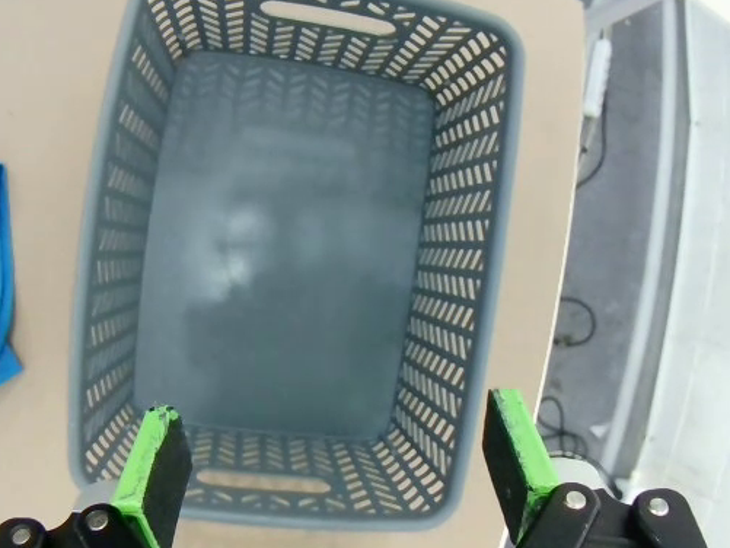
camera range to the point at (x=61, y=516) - 0.357m
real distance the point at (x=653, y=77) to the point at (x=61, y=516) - 1.974m
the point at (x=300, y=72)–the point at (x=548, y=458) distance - 0.376m
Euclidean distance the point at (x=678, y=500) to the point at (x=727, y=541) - 1.687m
